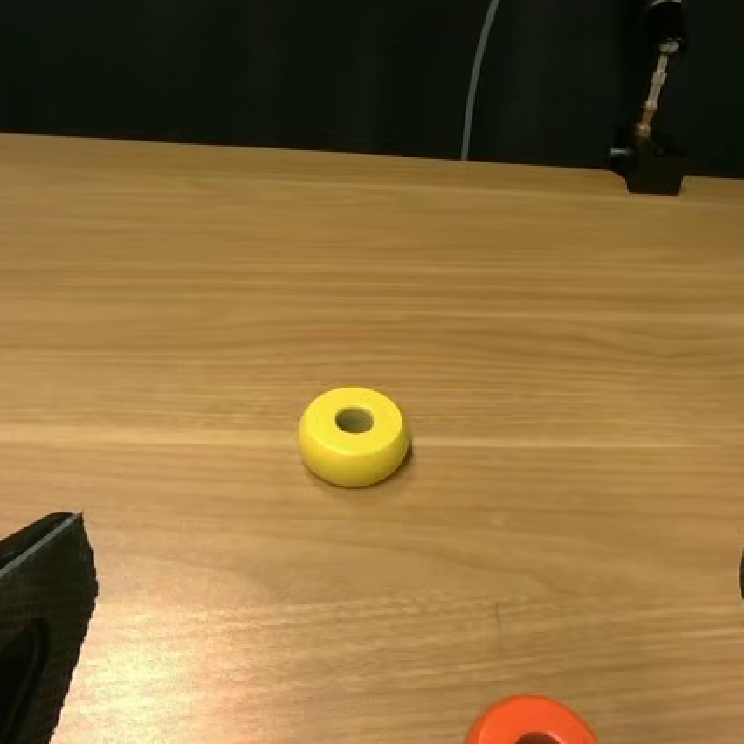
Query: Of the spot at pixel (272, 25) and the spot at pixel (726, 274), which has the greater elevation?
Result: The spot at pixel (272, 25) is higher.
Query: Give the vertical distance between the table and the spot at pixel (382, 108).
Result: Its height is 20 mm.
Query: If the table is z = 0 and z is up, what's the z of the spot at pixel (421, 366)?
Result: It's 0 mm up.
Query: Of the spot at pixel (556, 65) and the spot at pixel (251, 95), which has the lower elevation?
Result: The spot at pixel (251, 95) is lower.
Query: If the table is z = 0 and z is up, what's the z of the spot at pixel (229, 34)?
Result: Its height is 76 mm.
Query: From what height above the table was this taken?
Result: The camera is at 224 mm.
